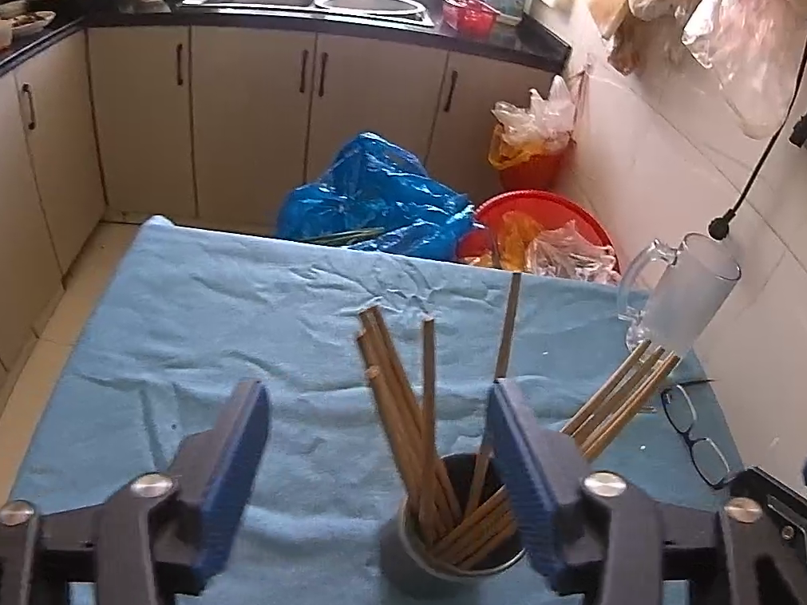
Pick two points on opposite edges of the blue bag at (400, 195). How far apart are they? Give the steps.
True span ≈ 28.7 cm
Endpoints: (310, 183), (472, 205)
Span in the image = √((472 − 310)² + (205 − 183)²) = 163 px
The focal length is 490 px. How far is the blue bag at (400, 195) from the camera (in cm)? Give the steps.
Depth = focal length × true span ÷ span in the image = 490 × 28.7 ÷ 163 = 86.3 cm
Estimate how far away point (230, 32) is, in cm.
120.7
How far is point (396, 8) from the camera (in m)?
1.393
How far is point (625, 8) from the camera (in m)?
0.784
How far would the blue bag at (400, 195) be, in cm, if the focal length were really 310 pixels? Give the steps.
Depth = focal length × true span ÷ span in the image = 310 × 28.7 ÷ 163 = 54.6 cm
